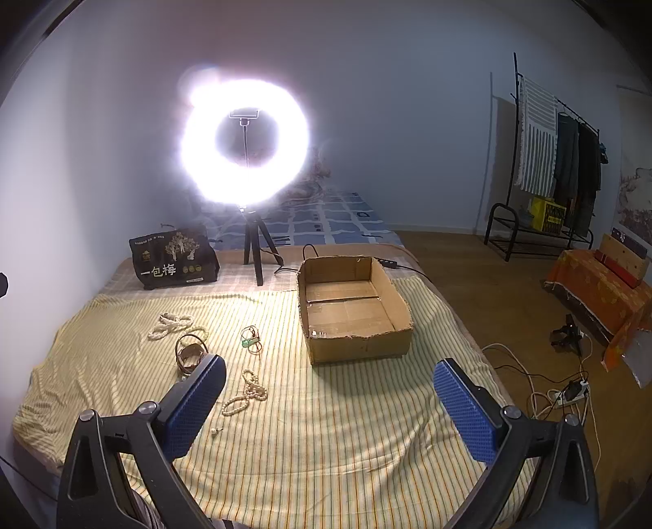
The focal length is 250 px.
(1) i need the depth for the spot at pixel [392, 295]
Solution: 46.7 centimeters
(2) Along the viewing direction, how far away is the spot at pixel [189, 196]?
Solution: 118.2 centimeters
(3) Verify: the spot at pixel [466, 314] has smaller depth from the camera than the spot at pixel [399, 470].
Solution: no
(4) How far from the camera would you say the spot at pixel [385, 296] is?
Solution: 49.7 centimeters
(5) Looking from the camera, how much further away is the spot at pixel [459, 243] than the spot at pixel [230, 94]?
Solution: 139.8 centimeters
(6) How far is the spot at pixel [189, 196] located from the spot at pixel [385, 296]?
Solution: 122.9 centimeters
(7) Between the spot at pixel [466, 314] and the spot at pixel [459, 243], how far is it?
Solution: 98.4 centimeters
